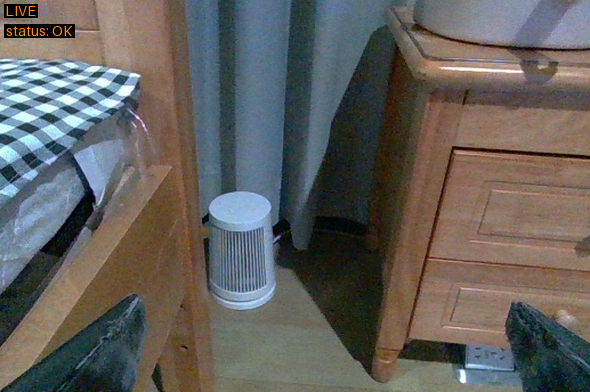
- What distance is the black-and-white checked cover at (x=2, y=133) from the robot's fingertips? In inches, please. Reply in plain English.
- About 9.7 inches straight-line.
